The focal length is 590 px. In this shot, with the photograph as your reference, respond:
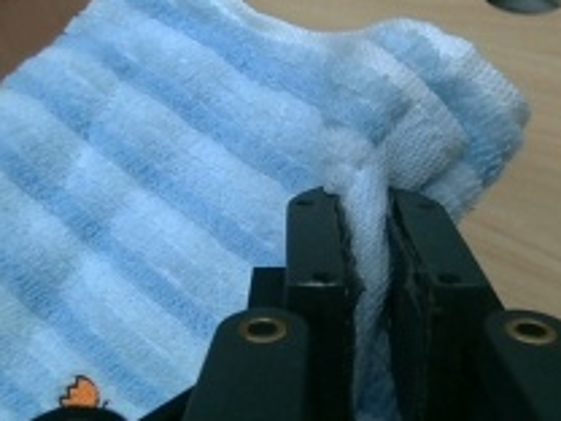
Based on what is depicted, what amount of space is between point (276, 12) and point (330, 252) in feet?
0.92

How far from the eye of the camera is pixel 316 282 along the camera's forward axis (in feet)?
0.25

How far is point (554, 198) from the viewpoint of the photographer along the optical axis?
0.758 ft

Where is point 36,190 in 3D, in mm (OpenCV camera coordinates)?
(-48, -4, 118)

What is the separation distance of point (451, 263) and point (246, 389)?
1.35 inches

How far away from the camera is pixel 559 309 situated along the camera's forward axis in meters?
0.20

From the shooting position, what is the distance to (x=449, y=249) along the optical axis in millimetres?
82

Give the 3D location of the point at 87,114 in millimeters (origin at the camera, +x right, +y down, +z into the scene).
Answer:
(-41, -20, 126)

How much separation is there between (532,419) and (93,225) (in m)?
0.09

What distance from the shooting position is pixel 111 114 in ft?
0.41

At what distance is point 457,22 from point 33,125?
247mm

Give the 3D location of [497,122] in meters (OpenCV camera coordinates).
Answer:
(0.044, -0.018, 0.115)

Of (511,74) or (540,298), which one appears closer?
(540,298)

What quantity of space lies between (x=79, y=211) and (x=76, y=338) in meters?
0.03

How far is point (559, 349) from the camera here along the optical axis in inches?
2.51

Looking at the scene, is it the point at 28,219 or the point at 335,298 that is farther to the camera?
the point at 28,219

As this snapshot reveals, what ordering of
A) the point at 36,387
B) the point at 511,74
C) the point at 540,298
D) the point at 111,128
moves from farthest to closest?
the point at 511,74
the point at 540,298
the point at 111,128
the point at 36,387

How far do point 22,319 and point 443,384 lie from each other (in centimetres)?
7.3

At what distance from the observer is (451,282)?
2.99 inches

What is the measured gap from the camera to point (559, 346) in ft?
0.21

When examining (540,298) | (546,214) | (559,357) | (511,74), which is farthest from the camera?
(511,74)

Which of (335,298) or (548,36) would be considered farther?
(548,36)

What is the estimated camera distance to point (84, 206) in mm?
116
